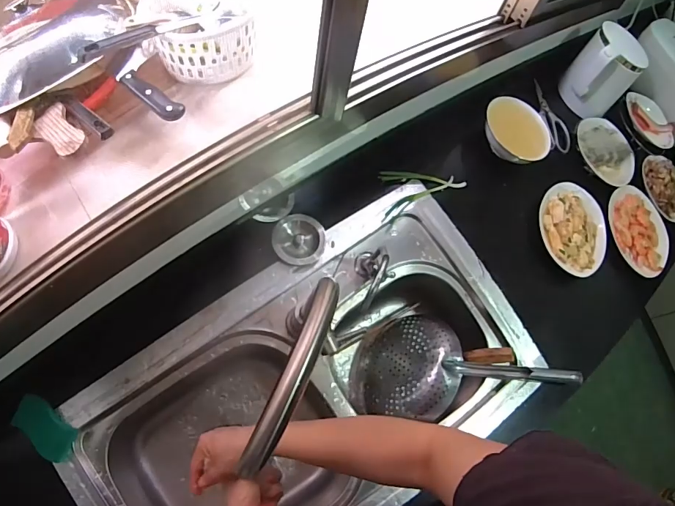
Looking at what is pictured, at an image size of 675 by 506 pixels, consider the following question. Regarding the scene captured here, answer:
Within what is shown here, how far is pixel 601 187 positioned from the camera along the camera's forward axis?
0.900 meters

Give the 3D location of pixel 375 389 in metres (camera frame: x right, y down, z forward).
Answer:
(0.075, 0.252, 0.815)

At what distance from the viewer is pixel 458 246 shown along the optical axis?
807 millimetres

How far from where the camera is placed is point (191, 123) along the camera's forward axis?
60.1 centimetres

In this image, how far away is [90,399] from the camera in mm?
634

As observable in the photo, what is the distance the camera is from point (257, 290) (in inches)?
28.53

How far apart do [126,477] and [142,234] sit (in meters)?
0.476

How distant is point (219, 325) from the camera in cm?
69.9

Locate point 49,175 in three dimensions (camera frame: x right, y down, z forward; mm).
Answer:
(-410, -127, 554)

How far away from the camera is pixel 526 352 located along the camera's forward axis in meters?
0.763

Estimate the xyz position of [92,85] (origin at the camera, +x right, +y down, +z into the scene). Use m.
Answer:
(-0.336, -0.254, 0.546)

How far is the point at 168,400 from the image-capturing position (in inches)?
31.74

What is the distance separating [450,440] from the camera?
414mm
